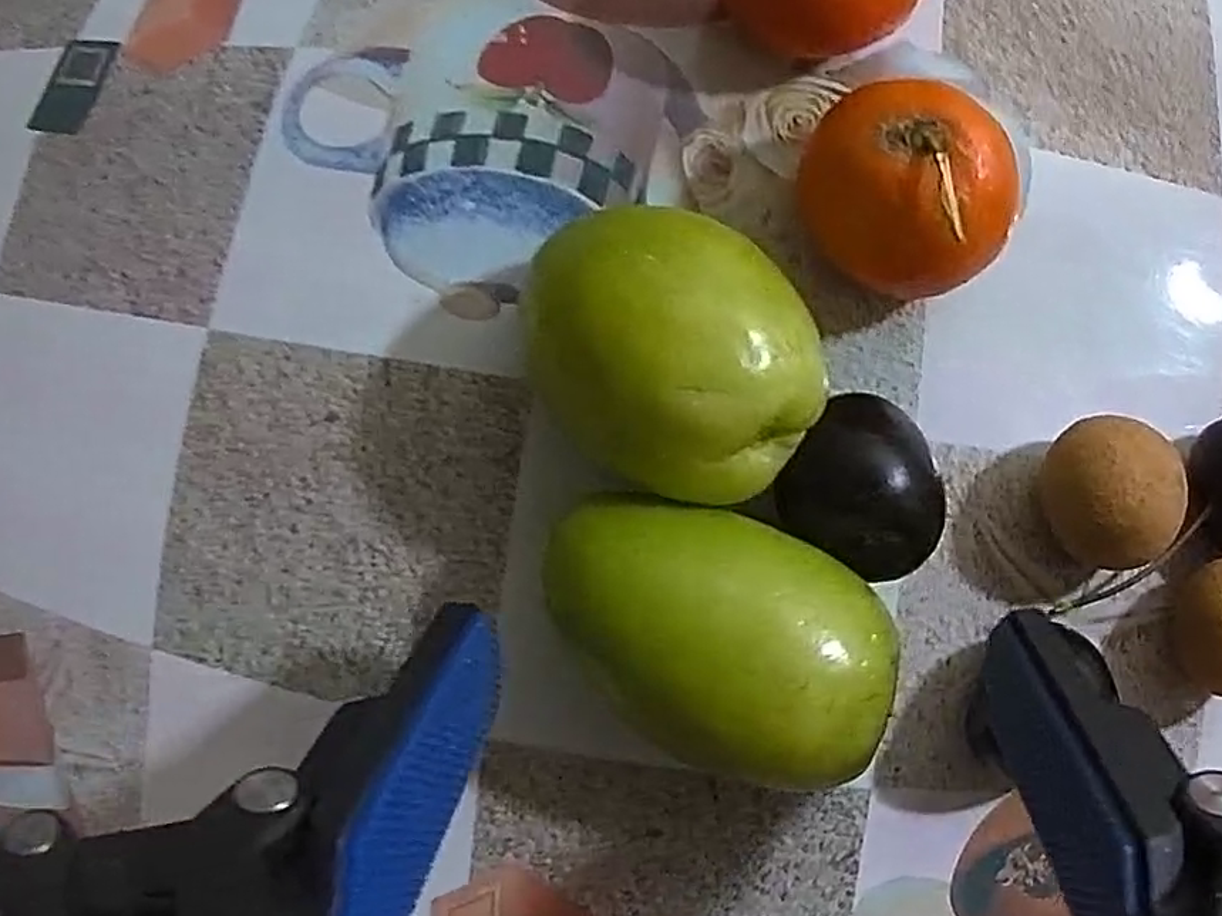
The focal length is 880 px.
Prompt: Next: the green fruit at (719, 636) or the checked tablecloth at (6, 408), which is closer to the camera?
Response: green fruit

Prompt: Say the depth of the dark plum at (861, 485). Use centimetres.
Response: 12.5

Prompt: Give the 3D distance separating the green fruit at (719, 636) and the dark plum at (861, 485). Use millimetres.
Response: 31

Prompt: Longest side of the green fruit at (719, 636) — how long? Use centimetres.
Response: 5.3

